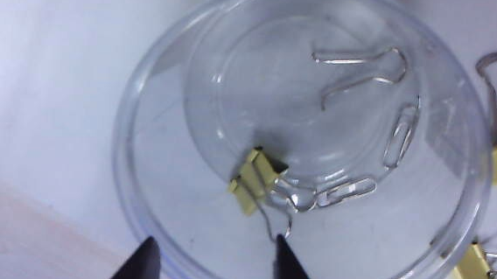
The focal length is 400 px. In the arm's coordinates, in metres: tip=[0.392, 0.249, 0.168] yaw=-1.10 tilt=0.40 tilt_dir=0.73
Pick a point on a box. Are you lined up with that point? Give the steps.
Box: at (147, 167)
Going straight down, the gripper lands at: (257, 144)
Error right in the image: about -0.051 m
Error up in the image: about -0.014 m
Image right, in the arm's axes = (cos(yaw), sin(yaw)) = (cos(-1.10), sin(-1.10)) = (0.454, -0.891)
Image up, in the arm's axes = (-sin(yaw), cos(yaw)) = (0.891, 0.454)
Move = error right * image right + error up * image up = -0.051 * (0.454, -0.891) + (-0.014) * (0.891, 0.454) = (-0.036, 0.039) m
Goal = tip + move = (0.392, 0.249) + (-0.036, 0.039) = (0.356, 0.288) m
Length of the move = sqrt((-0.036)^2 + 0.039^2) = 0.053 m
Lined up (within 0.02 m)? 0.053 >= 0.02, so no
